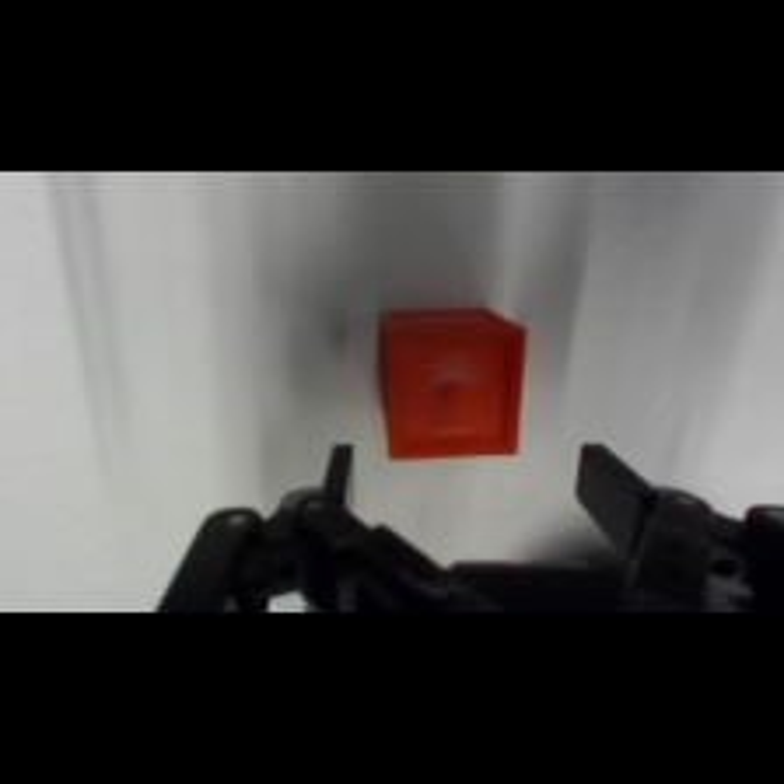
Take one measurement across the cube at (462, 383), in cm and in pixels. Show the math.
Real size: about 5.4 cm
Endpoints: (383, 383), (519, 383)
Size in pixels = 519 - 383 = 136 px
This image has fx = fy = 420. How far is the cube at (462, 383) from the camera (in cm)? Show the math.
Distance from the camera = focal length * real size / size in pixels = 420 * 5.4 / 136 = 16.7 cm
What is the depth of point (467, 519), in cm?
24.5
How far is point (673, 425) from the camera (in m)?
0.23
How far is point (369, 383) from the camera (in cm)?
21.7
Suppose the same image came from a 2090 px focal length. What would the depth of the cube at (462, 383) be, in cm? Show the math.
Distance from the camera = focal length * real size / size in pixels = 2090 * 5.4 / 136 = 83.0 cm
